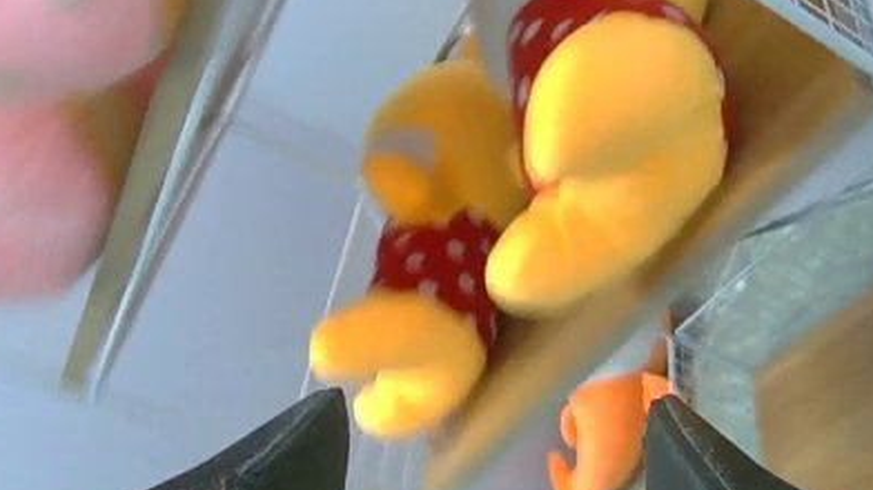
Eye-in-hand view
gripper advance to level with the yellow leg @ <586, 232> (mm): 105
end effector tip to the yellow toy @ <622, 177> distance (mm): 120
left or right the yellow leg @ <586, 232>: right
